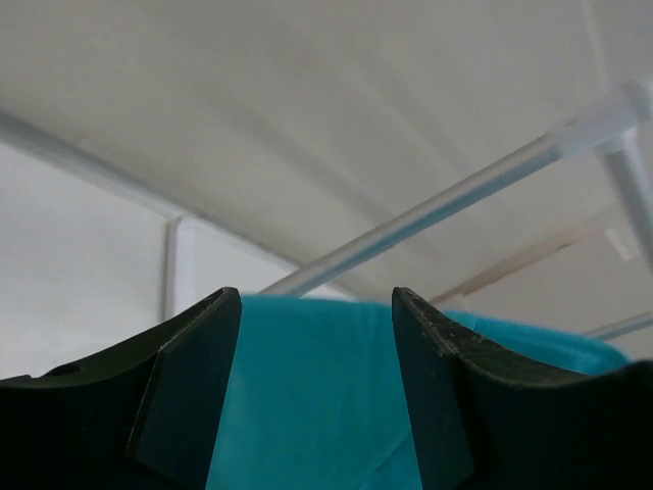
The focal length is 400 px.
Compute the depth of the spot at pixel (514, 306) in camera coordinates. [centimetres] Roughly is fine. About 88 cm.
what is distance of the spot at pixel (42, 384) to the camera
[centimetres] Roughly is fine. About 6 cm.
The spot at pixel (172, 221) closer than the spot at pixel (372, 84)? No.
Roughly how much farther back than the spot at pixel (86, 303) is the spot at pixel (296, 121), in centimetres? Roughly is fine. About 9 cm.
Tell me the distance from the viewpoint to the spot at pixel (77, 289). [centimetres] Roughly is fine. About 43 cm.
